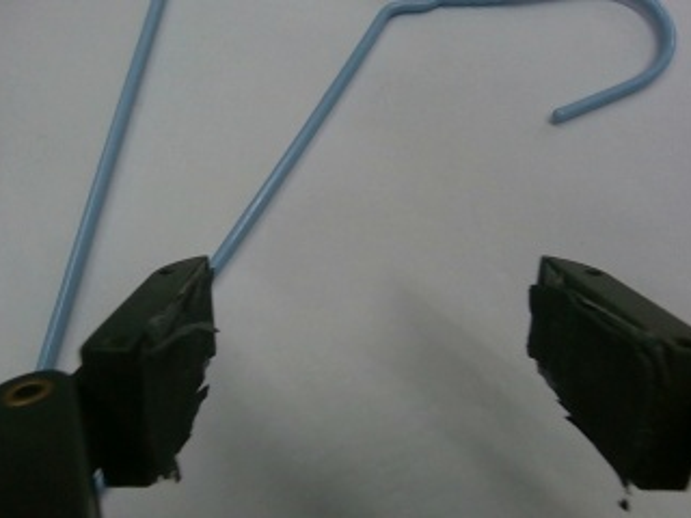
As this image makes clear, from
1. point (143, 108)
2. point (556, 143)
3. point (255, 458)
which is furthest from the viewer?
point (143, 108)

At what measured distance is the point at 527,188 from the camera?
0.494ft

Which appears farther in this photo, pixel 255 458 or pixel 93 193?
pixel 93 193

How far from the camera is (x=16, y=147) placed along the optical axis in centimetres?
17.9

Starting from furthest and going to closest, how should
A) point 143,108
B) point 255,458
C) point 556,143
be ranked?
point 143,108 > point 556,143 > point 255,458

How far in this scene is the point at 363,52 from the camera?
0.173 m

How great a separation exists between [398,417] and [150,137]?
13.3 centimetres

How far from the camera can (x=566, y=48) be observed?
16.5cm

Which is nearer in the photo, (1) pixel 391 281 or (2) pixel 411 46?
(1) pixel 391 281

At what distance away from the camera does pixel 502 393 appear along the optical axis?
13.2cm

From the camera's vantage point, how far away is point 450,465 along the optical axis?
0.419 feet

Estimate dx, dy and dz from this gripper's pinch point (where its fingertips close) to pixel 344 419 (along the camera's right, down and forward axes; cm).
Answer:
(-0.6, 3.8, 2.2)

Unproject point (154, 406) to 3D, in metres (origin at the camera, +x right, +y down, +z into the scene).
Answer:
(-0.029, 0.022, 0.069)

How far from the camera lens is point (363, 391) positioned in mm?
136

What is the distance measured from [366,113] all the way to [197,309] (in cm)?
10.4

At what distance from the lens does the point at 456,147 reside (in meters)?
0.158

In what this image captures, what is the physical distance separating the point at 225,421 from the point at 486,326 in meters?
0.082

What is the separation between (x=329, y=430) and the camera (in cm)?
13.4

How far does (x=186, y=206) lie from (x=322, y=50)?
0.255 ft

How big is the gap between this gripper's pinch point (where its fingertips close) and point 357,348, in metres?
0.033

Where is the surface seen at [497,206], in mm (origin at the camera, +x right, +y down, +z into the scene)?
(48, -17, 150)

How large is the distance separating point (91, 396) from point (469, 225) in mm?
116

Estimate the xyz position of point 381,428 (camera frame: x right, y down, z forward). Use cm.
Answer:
(1.0, 4.8, 13.2)

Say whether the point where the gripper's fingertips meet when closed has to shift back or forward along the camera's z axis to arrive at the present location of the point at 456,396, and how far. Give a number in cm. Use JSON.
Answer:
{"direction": "forward", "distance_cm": 2.0}

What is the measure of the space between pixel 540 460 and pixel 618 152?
0.321 feet

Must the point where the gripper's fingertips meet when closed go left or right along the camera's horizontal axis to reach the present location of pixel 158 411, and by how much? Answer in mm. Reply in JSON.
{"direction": "left", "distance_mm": 34}

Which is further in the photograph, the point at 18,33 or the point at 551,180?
the point at 18,33
